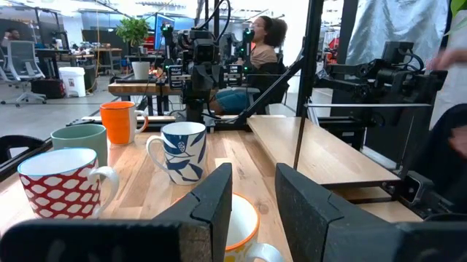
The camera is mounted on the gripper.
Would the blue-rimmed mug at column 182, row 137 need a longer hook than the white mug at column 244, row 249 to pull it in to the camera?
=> yes
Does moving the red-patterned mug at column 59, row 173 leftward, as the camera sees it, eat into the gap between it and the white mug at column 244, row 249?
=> no
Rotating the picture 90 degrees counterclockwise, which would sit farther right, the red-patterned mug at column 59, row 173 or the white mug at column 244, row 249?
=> the white mug
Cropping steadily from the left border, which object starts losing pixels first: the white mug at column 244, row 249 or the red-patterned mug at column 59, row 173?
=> the red-patterned mug
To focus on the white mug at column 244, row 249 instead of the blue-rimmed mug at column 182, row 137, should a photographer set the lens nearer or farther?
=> nearer
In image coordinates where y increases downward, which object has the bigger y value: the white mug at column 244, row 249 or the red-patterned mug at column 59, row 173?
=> the white mug
